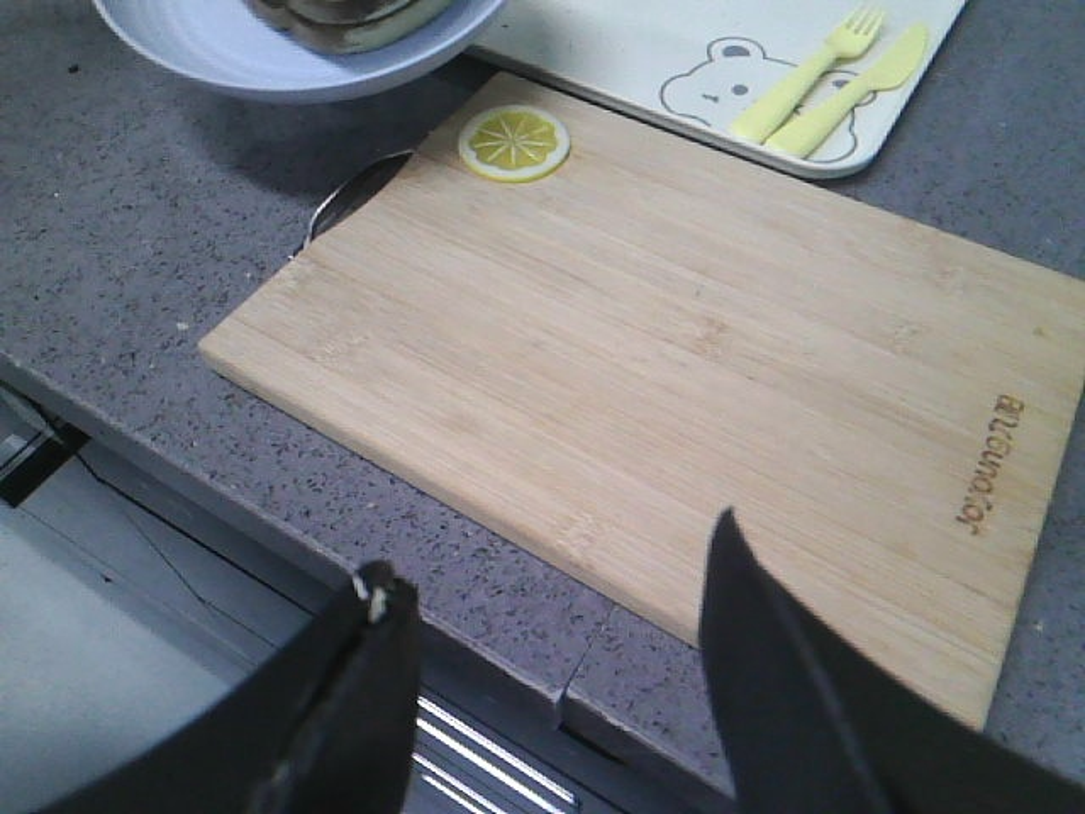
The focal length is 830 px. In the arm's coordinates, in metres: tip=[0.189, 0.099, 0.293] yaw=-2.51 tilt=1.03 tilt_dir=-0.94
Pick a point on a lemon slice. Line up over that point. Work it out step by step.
Lemon slice: pixel (514, 143)
Going straight down, the gripper lands: below the picture
Error right in the picture ≈ -0.015 m
Error up in the picture ≈ 0.321 m
Picture right, in the arm's axes = (cos(yaw), sin(yaw)) = (cos(-2.51), sin(-2.51)) = (-0.807, -0.590)
Picture up, in the arm's axes = (-sin(yaw), cos(yaw)) = (0.590, -0.807)
Move = error right · picture right + error up · picture up = -0.015 · (-0.807, -0.590) + 0.321 · (0.590, -0.807) = (0.201, -0.250) m
New position = tip + move = (0.189, 0.099) + (0.201, -0.250) = (0.390, -0.151) m
Distance to move = √(0.201² + (-0.250)²) = 0.321 m
Lined up before the move (within 0.02 m)? 0.321 ≥ 0.02, so no
